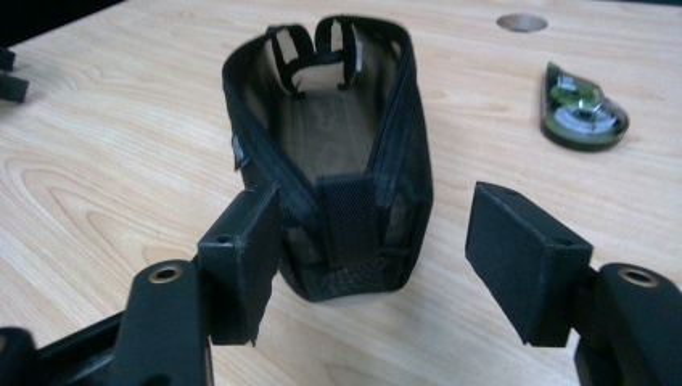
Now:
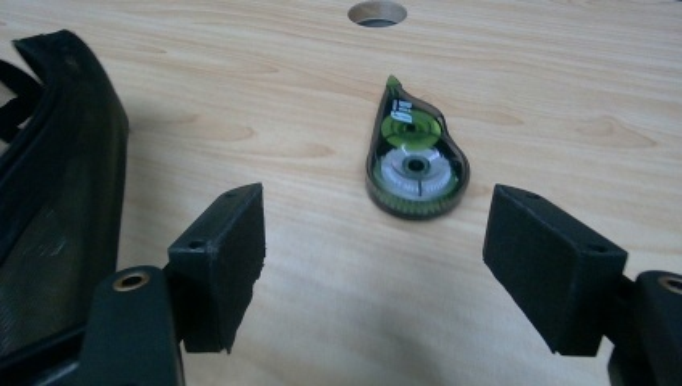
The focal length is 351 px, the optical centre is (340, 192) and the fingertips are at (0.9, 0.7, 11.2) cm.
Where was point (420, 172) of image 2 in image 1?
[588, 118]
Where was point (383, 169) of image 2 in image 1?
[558, 116]
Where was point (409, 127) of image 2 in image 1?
[573, 93]
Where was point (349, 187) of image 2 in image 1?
[527, 130]
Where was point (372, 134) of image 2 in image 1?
[540, 98]
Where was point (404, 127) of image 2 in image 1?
[569, 93]
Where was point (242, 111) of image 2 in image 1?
[431, 82]
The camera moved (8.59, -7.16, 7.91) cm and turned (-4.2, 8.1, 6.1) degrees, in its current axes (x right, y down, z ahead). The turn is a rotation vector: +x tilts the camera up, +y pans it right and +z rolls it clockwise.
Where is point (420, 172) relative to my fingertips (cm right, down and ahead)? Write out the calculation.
Match in image 1: (588, 118)
Lens distortion: small
With the camera's turn undone = (588, 118) rotated by (4.2, -8.1, -6.1) degrees = (514, 76)
Shift in y = 76 − 172 = -96 px
Pixels from centre = 76 − 192 = -116 px
Depth = (focal length × move down − pixels from centre × move ahead) / shift = (351 × (-7.16) − (-116) × 7.91) / (-96) = (-2513.16 − (-917.56)) / (-96) = -1595.6 / (-96) = 16.6 cm
Right of the camera = (x − centre x) × depth / focal length = (420 − 340) × 16.6 / 351 = 3.8 cm
Down from the camera = (y − centre y) × depth / focal length = (172 − 192) × 16.6 / 351 = -0.9 cm
From the fingertips = (right, down, depth) − fingertips = (3.8, -0.9, 16.6) − (0.9, 0.7, 11.2) = (2.9, -1.6, 5.4) cm
Between the fingers? no
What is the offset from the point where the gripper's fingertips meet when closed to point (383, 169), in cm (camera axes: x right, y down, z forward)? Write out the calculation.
Match in image 1: (558, 116)
Lens distortion: small
With the camera's turn undone = (558, 116) rotated by (4.2, -8.1, -6.1) degrees = (488, 76)
Shift in x = 488 − 383 = 105 px
Pixels from centre = 488 − 340 = 148 px
Depth = (focal length × move right − pixels from centre × move ahead) / shift = (351 × 8.59 − 148 × 7.91) / 105 = (3015.09 − 1170.68) / 105 = 1844.41 / 105 = 17.6 cm
Right of the camera = (x − centre x) × depth / focal length = (383 − 340) × 17.6 / 351 = 2.2 cm
Down from the camera = (y − centre y) × depth / focal length = (169 − 192) × 17.6 / 351 = -1.2 cm
From the fingertips = (right, down, depth) − fingertips = (2.2, -1.2, 17.6) − (0.9, 0.7, 11.2) = (1.3, -1.9, 6.4) cm
Between the fingers? no
